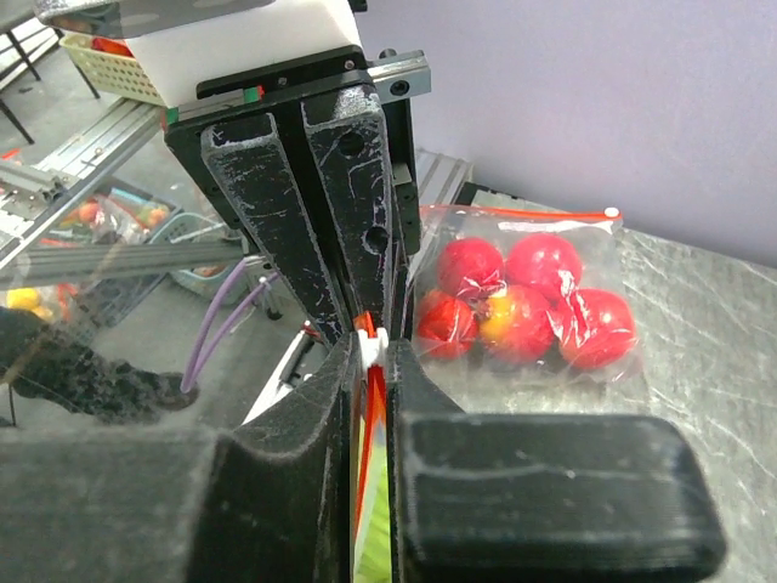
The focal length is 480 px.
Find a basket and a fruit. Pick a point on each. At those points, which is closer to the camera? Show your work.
Basket: at (114, 73), depth ≈ 73.9 cm
Fruit: at (543, 261), depth ≈ 49.1 cm
Comparison: 49.1 < 73.9
Answer: fruit
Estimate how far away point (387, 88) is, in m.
0.143
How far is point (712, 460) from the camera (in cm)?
44.4
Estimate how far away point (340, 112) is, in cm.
12.7
